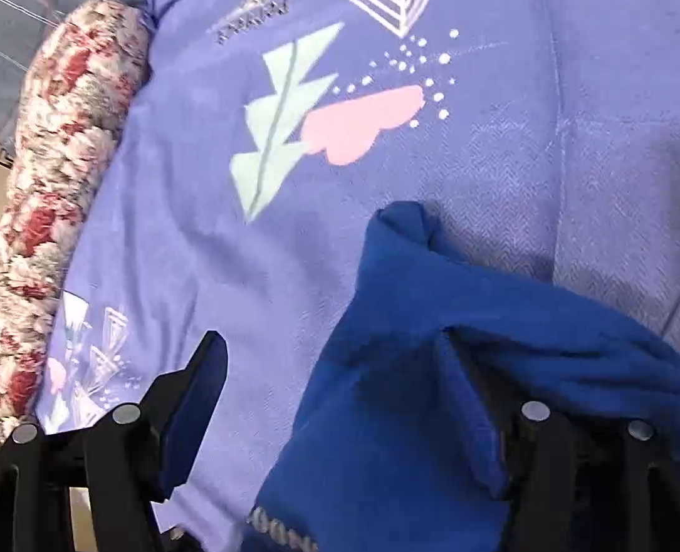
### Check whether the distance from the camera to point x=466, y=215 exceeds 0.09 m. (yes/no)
yes

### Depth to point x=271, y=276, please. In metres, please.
0.235 m

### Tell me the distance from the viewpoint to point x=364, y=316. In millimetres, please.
143 mm

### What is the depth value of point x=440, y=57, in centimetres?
19.0 cm

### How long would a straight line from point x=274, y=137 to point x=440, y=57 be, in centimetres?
13.6 cm

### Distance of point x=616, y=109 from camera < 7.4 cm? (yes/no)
no

